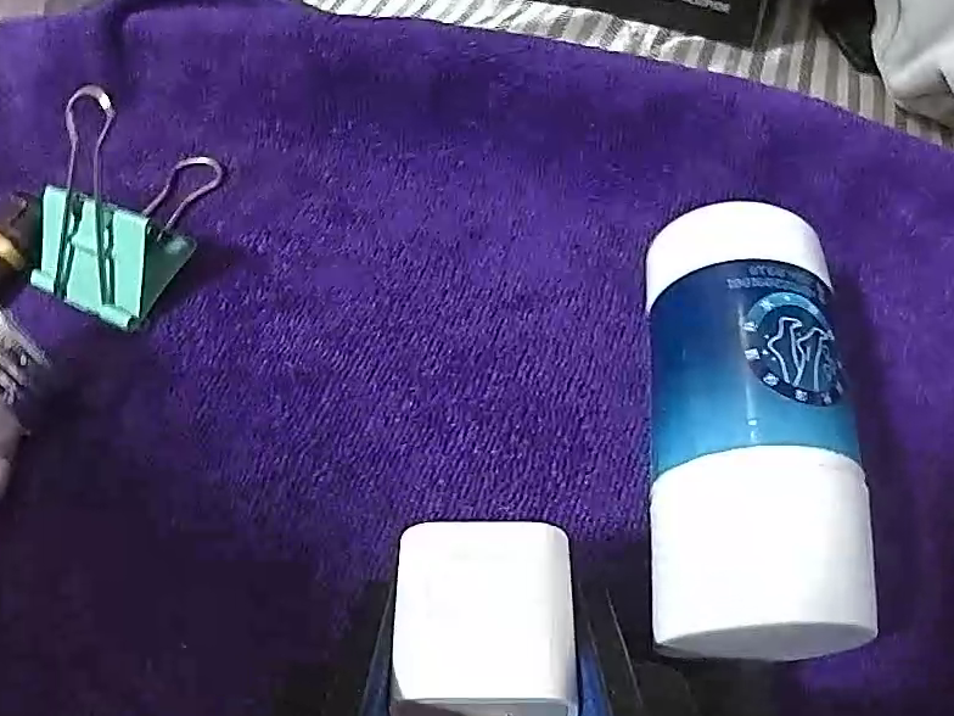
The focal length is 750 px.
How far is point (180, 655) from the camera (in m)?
0.13
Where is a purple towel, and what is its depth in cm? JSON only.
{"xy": [404, 325], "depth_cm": 15.7}
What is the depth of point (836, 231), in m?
0.14
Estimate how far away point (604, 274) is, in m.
0.16
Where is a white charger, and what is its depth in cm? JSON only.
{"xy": [484, 610], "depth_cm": 10.1}
